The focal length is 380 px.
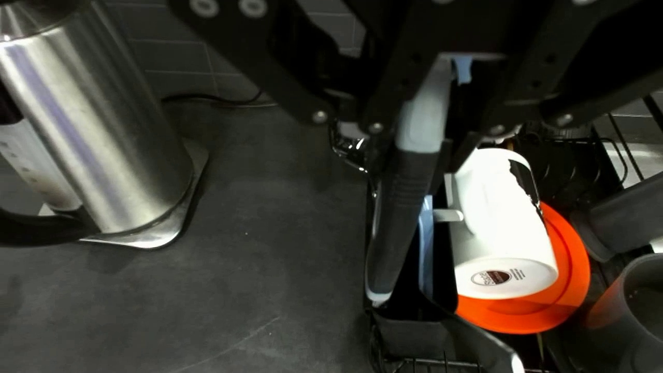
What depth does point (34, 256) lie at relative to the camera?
1.229ft

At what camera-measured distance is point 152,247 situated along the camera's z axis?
37.7 centimetres

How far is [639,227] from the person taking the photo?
0.347 meters

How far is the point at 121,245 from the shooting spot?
14.76 inches

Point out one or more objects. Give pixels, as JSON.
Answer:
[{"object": "black cup", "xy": [412, 333]}, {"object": "pocketknife", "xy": [396, 228]}, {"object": "smooth white mug", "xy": [497, 212]}]

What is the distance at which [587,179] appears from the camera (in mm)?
416
